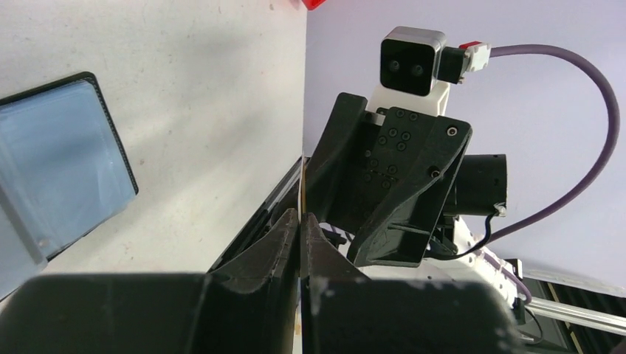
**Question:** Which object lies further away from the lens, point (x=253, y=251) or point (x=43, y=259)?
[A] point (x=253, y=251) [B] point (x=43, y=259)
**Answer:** [B]

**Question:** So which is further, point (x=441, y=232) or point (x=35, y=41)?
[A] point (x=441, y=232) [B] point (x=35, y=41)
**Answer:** [A]

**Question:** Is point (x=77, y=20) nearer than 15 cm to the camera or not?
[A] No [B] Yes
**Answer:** [A]

